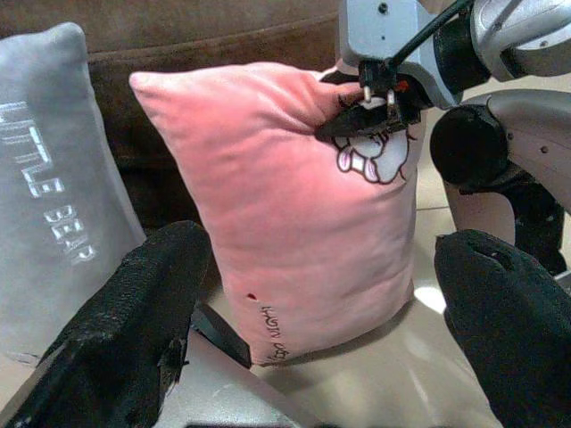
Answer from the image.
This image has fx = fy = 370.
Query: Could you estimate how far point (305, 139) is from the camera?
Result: 12.5 in
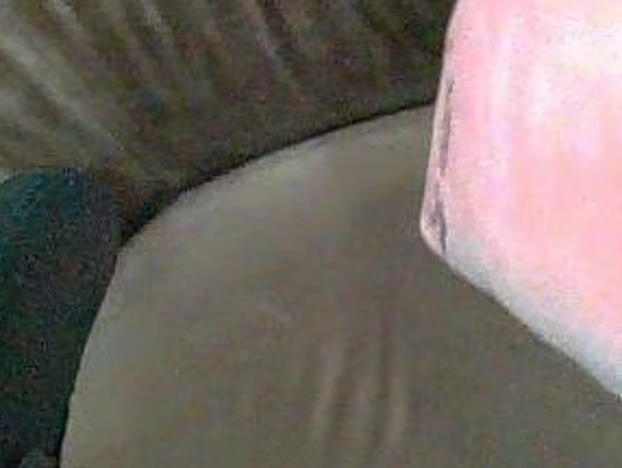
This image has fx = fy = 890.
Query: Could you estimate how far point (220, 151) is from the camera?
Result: 28.3 in
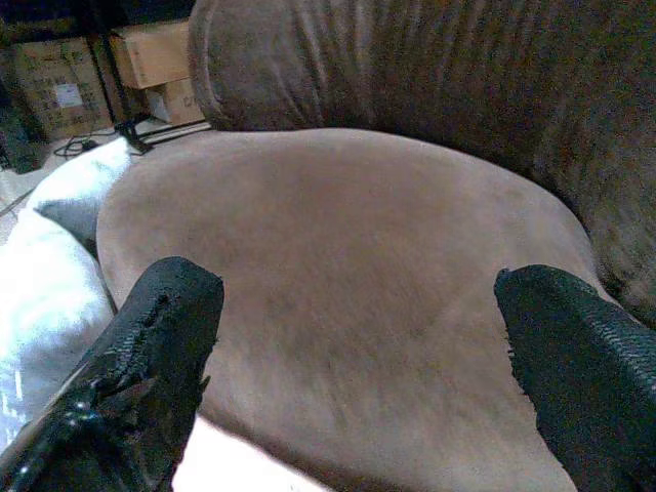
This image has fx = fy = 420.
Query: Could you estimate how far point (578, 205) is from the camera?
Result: 18.6 in
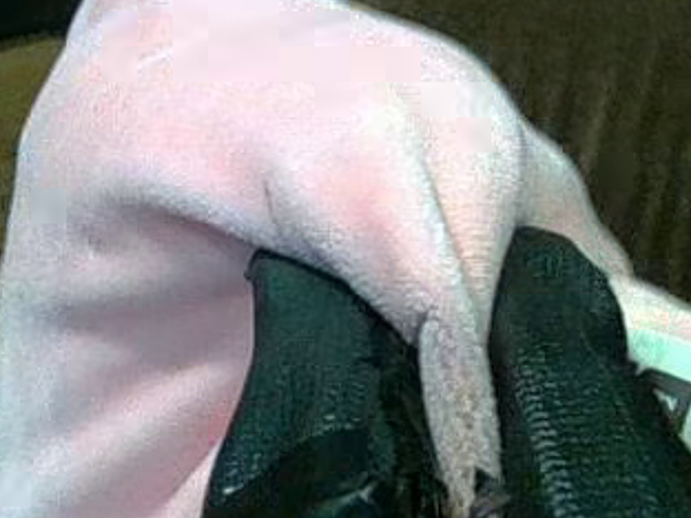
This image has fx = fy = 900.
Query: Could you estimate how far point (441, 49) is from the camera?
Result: 4.1 in
